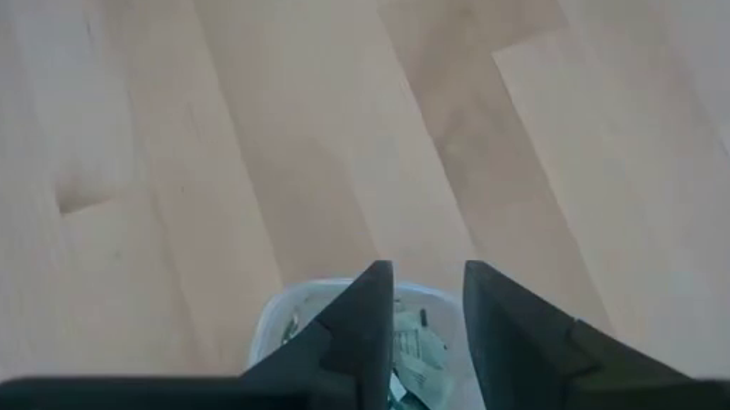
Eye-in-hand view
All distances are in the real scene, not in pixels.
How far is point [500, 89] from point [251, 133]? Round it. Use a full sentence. Measured in 3D, the distance from point [500, 89] to point [251, 133] is 13 centimetres.
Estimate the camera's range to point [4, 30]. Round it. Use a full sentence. The camera sees point [4, 30] at a depth of 24 centimetres.
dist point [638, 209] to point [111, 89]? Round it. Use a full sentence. Going straight from point [638, 209] to point [111, 89] covers 27 centimetres.
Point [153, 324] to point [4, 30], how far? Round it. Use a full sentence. The actual distance between point [153, 324] and point [4, 30] is close to 17 centimetres.
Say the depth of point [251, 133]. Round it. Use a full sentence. The camera sees point [251, 133] at a depth of 23 centimetres.
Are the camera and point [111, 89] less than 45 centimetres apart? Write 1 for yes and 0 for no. 1
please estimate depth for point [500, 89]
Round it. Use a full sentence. Point [500, 89] is at a depth of 23 centimetres.
